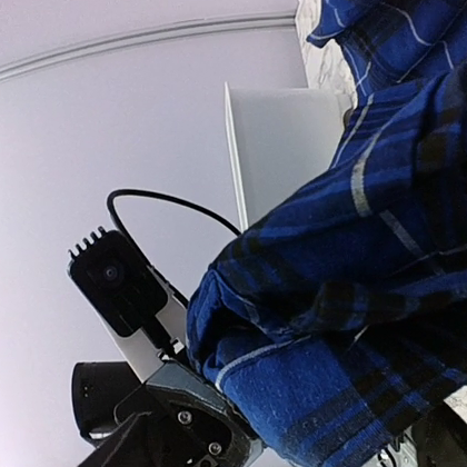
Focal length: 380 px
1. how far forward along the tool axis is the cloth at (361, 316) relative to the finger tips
0.006 meters
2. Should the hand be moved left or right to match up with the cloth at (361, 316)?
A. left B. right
B
